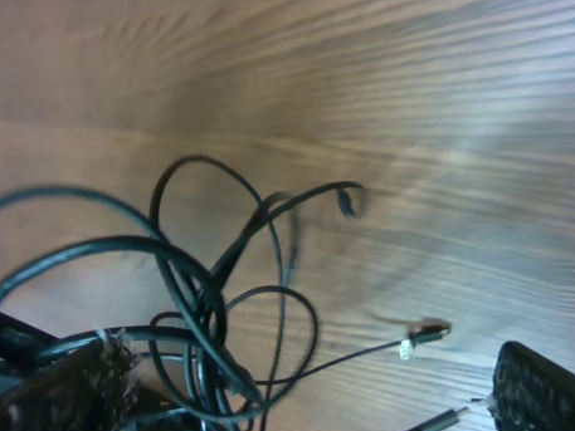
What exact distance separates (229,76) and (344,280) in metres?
0.23

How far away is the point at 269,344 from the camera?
1.475 ft

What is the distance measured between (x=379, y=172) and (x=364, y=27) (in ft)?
0.38

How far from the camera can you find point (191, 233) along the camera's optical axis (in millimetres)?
481

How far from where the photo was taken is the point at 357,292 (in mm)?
372

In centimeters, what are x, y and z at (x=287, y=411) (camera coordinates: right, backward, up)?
(0.1, -45.7, -21.9)

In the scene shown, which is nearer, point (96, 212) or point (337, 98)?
point (337, 98)

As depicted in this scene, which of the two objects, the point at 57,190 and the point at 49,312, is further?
the point at 49,312

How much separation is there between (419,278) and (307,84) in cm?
19.2

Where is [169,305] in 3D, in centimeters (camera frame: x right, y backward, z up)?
(-15.0, -53.5, -11.6)

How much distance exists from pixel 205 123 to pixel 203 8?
111 mm

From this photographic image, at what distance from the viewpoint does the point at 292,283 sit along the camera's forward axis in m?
0.41

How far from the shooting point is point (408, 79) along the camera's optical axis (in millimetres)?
305

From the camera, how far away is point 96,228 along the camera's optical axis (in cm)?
59.1

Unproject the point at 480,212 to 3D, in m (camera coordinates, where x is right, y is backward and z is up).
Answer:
(0.145, -0.296, 0.002)

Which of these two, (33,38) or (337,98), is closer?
(337,98)

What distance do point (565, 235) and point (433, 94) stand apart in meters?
0.14

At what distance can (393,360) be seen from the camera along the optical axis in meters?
0.37

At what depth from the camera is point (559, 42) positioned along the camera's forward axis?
246 millimetres

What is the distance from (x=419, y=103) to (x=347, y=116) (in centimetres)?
6.1

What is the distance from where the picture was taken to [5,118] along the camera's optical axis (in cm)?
66.7

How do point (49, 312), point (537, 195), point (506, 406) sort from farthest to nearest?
1. point (49, 312)
2. point (537, 195)
3. point (506, 406)

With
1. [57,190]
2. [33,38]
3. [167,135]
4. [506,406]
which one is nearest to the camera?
[506,406]
